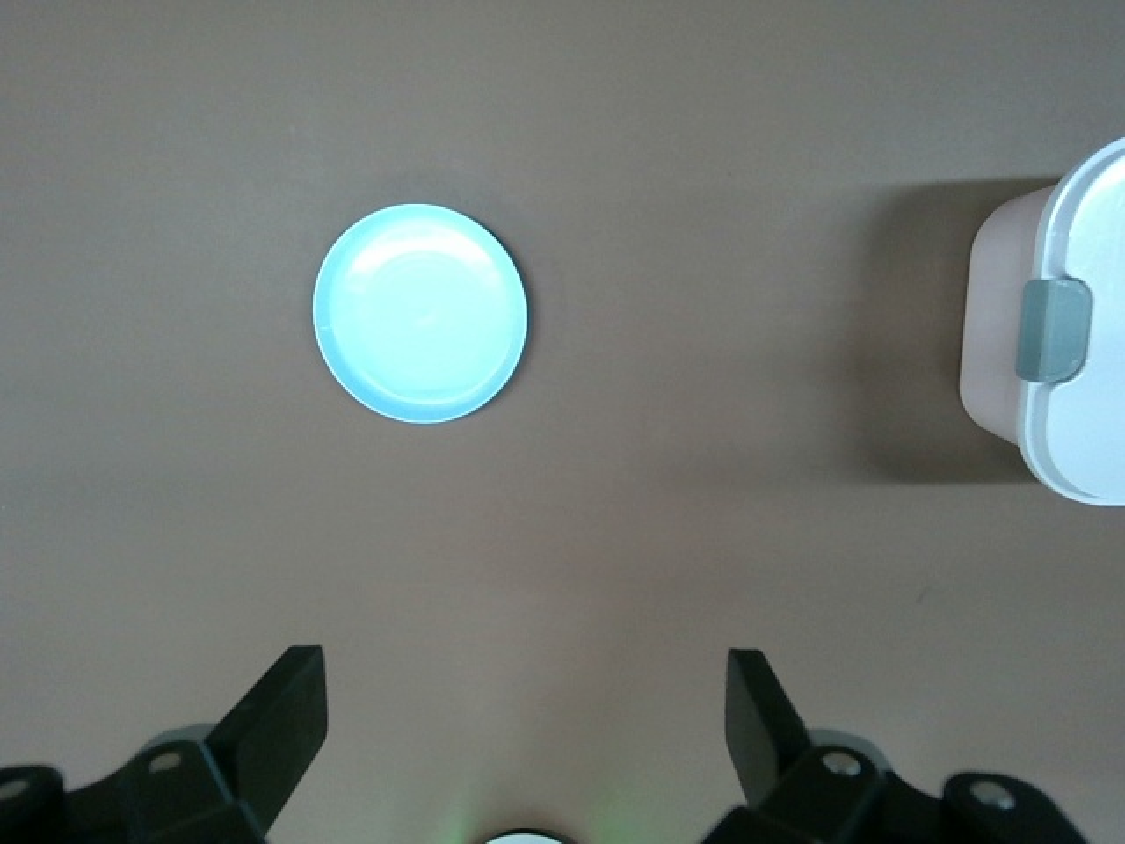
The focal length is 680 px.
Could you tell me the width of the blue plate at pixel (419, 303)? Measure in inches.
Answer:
7.3
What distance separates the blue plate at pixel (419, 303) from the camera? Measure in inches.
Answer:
23.2
